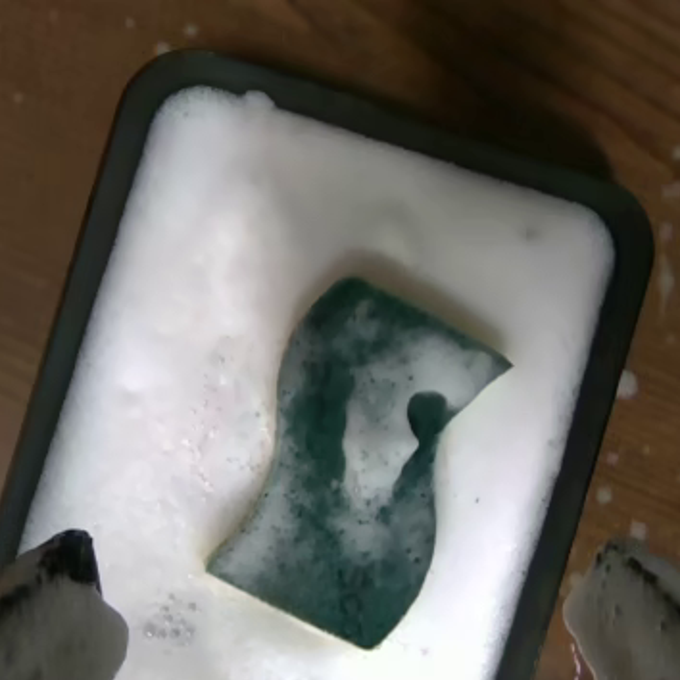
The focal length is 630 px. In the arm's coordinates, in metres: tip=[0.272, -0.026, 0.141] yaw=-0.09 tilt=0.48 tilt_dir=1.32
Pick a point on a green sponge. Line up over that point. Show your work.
Green sponge: pixel (362, 461)
Spot straight below the gripper: (316, 452)
Error right in the image ≈ 0.015 m
Error up in the image ≈ -0.003 m
Image right, in the arm's axes = (cos(yaw), sin(yaw)) = (cos(-0.09), sin(-0.09)) = (0.996, -0.090)
Image up, in the arm's axes = (-sin(yaw), cos(yaw)) = (0.090, 0.996)
Move = error right × image right + error up × image up = 0.015 × (0.996, -0.090) + (-0.003) × (0.090, 0.996) = (0.015, -0.004) m
Target = tip + move = (0.272, -0.026) + (0.015, -0.004) = (0.287, -0.030) m
Distance to move = √(0.015² + (-0.004)²) = 0.016 m
Lined up before the move (within 0.02 m)? 0.016 < 0.02, so yes
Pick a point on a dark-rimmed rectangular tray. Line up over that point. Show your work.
Dark-rimmed rectangular tray: pixel (93, 289)
Spot straight below the gripper: (316, 452)
Error right in the image ≈ -0.077 m
Error up in the image ≈ 0.055 m
Image right, in the arm's axes = (cos(yaw), sin(yaw)) = (cos(-0.09), sin(-0.09)) = (0.996, -0.090)
Image up, in the arm's axes = (-sin(yaw), cos(yaw)) = (0.090, 0.996)
Move = error right × image right + error up × image up = -0.077 × (0.996, -0.090) + 0.055 × (0.090, 0.996) = (-0.072, 0.062) m
Target = tip + move = (0.272, -0.026) + (-0.072, 0.062) = (0.200, 0.036) m
Distance to move = √((-0.072)² + 0.062²) = 0.095 m
Lined up before the move (within 0.02 m)? 0.095 ≥ 0.02, so no
